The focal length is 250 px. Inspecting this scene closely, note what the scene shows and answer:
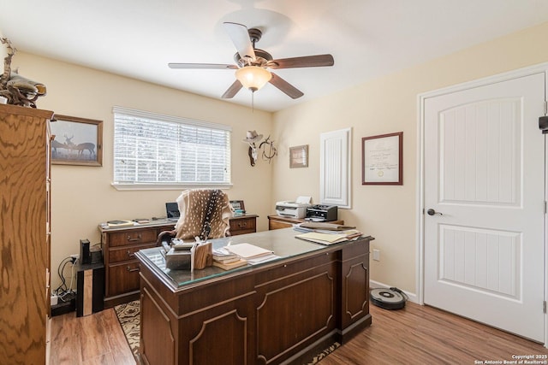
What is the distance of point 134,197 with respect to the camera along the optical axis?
3193 mm

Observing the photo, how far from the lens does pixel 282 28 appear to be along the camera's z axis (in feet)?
6.86

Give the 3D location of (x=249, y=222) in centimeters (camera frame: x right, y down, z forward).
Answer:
(-38, 62, 384)

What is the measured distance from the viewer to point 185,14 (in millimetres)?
1939

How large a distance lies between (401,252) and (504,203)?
1.08 meters

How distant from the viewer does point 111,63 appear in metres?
2.75

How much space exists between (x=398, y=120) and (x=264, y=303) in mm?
2540

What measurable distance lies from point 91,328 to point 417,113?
3881 millimetres

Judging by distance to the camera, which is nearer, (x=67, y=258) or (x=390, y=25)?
(x=390, y=25)

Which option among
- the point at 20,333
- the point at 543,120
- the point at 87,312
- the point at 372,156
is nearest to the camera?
the point at 20,333

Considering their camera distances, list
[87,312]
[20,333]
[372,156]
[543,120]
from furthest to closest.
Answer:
1. [372,156]
2. [87,312]
3. [543,120]
4. [20,333]

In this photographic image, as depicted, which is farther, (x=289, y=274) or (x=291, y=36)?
(x=291, y=36)

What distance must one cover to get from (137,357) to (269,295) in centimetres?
112

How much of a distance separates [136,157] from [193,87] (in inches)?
48.2

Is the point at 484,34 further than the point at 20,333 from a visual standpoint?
Yes

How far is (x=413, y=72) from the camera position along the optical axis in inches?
109

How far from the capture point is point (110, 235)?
261 cm

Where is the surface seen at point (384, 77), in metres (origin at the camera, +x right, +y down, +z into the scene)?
(1.35, -1.28, 3.03)

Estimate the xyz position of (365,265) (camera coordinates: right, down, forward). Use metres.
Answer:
(0.81, 0.73, 2.20)

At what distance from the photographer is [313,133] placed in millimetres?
3904

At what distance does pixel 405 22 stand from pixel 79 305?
3.90 metres

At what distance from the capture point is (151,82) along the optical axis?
10.8 feet

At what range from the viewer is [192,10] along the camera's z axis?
1.89 meters
